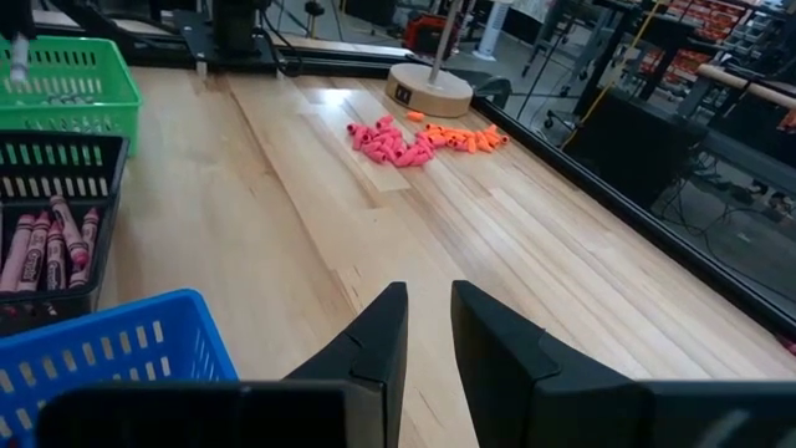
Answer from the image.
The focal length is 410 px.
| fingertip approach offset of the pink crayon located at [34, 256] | 5.1 inches |
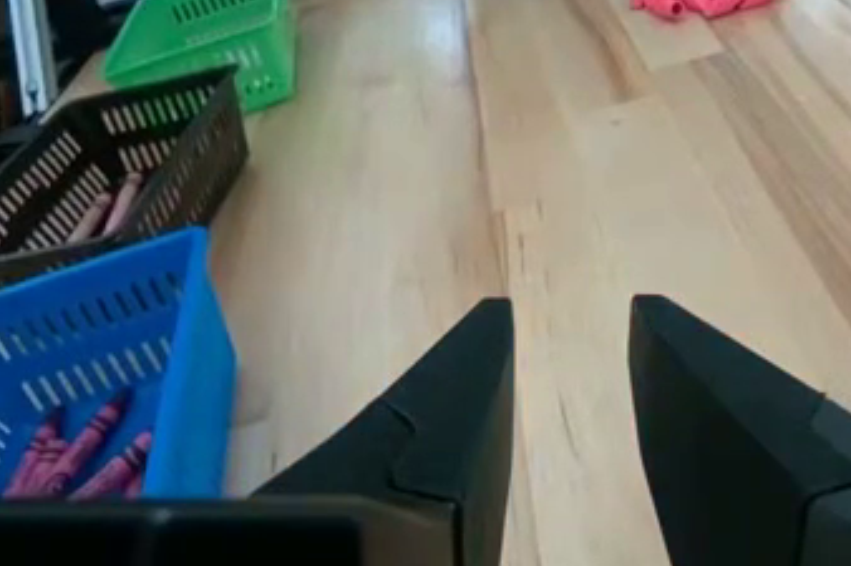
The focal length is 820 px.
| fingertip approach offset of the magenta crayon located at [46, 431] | 6.4 inches |
